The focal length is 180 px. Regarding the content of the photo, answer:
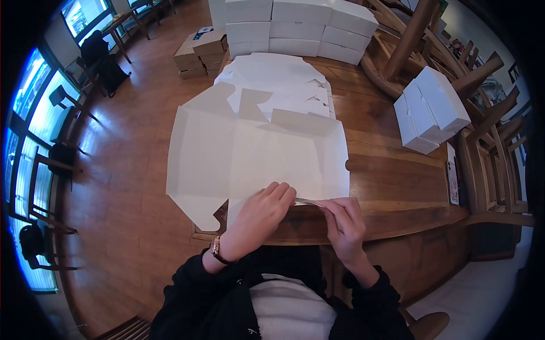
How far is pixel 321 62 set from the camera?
1.598 ft

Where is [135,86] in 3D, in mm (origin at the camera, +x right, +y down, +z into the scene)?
(-1671, -1067, 1448)

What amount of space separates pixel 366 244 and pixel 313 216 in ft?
1.318

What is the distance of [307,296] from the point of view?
0.295m

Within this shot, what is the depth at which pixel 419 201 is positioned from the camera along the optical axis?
362 mm

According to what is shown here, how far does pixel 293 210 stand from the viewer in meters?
0.343

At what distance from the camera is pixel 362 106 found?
0.444 meters

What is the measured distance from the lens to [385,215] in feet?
1.161

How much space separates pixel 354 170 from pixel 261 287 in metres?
0.338

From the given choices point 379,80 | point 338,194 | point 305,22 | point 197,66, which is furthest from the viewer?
point 197,66

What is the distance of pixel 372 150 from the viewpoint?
398 mm

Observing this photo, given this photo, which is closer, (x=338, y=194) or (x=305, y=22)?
(x=338, y=194)

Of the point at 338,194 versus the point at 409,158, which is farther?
the point at 409,158

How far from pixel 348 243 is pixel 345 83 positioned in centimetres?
46.7

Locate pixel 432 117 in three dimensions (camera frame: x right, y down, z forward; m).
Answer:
(0.404, -0.141, 0.283)

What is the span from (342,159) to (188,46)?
1647 millimetres

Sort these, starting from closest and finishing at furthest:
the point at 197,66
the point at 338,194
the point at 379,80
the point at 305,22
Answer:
the point at 338,194, the point at 305,22, the point at 379,80, the point at 197,66

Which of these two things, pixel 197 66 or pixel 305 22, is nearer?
pixel 305 22

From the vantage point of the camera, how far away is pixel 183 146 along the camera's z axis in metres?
0.282

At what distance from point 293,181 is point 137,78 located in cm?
247.9

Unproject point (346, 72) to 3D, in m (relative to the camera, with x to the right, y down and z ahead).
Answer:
(0.252, -0.342, 0.484)

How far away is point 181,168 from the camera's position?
28.0 centimetres

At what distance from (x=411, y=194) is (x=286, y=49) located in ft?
1.883
